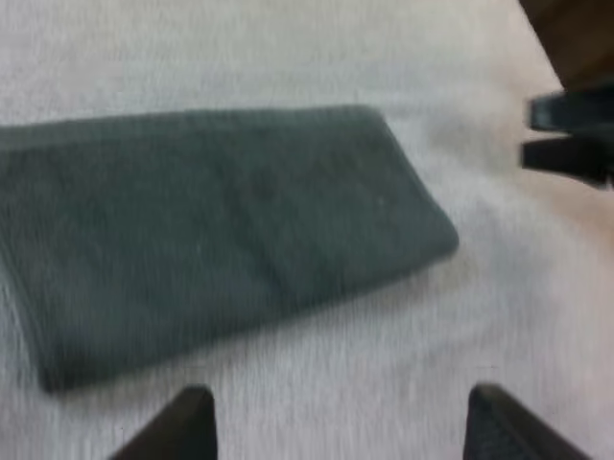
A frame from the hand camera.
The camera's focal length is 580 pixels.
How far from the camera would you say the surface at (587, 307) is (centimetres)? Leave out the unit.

52.3

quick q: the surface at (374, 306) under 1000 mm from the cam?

Yes.

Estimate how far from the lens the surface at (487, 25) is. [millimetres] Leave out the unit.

628

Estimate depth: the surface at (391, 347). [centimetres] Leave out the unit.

38.6

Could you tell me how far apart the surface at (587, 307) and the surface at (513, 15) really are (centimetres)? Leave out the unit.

35.0

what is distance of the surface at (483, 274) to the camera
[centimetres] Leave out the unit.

46.7

